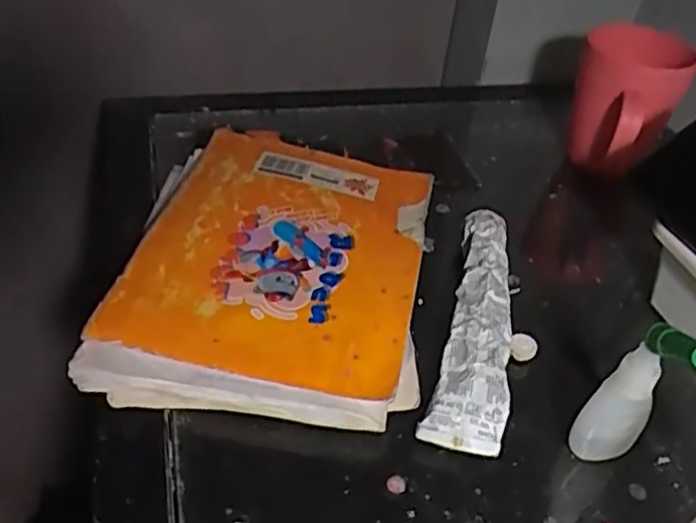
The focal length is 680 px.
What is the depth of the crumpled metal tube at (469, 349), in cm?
38.6
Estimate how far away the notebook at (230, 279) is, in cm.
41.8
